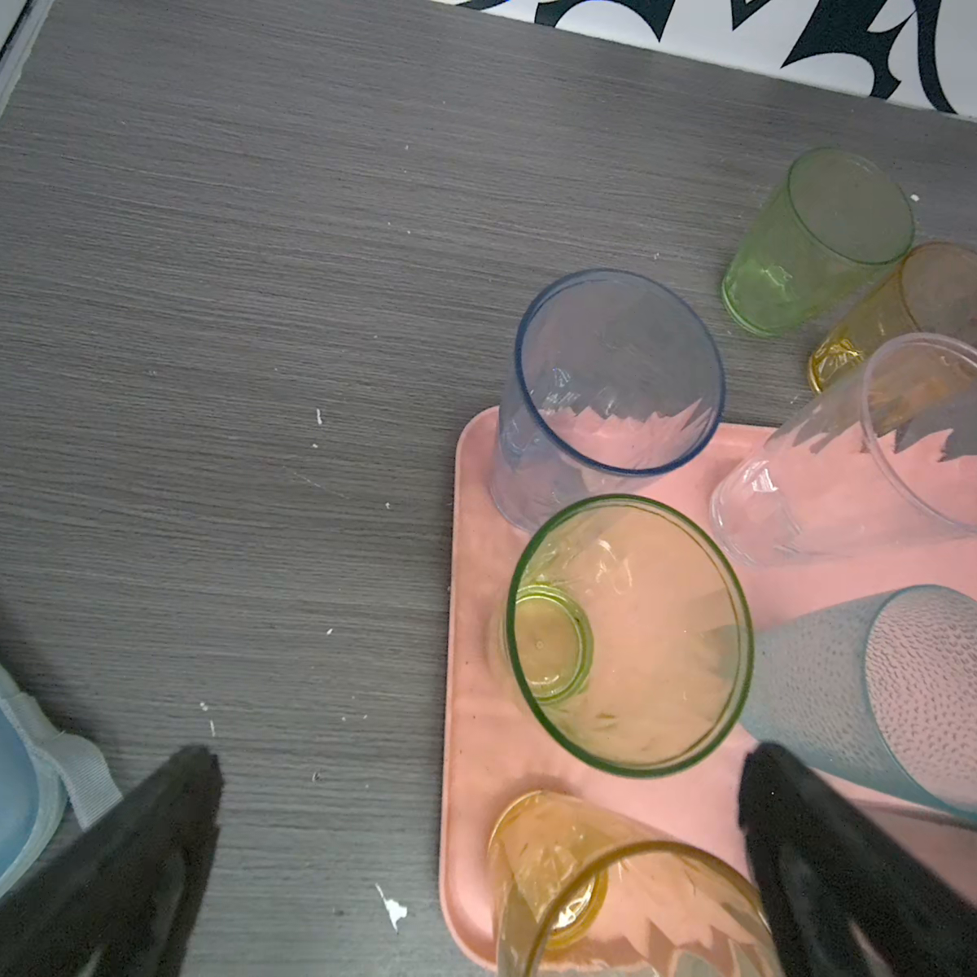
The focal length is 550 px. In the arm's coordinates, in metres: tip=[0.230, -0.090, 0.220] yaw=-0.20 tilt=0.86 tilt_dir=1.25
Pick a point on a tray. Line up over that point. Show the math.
Tray: at (817, 583)
Spot straight below the gripper: (414, 729)
Gap right in the image ≈ 0.250 m
Gap up in the image ≈ 0.075 m
Image right, in the arm's axes = (cos(yaw), sin(yaw)) = (cos(-0.20), sin(-0.20)) = (0.980, -0.199)
Image up, in the arm's axes = (-sin(yaw), cos(yaw)) = (0.199, 0.980)
Move = gap right × image right + gap up × image up = 0.250 × (0.980, -0.199) + 0.075 × (0.199, 0.980) = (0.260, 0.024) m
New position = tip + move = (0.230, -0.090) + (0.260, 0.024) = (0.490, -0.066) m
Length of the move = √(0.260² + 0.024²) = 0.261 m
Lined up before moving (within 0.02 m)? 0.261 ≥ 0.02, so no
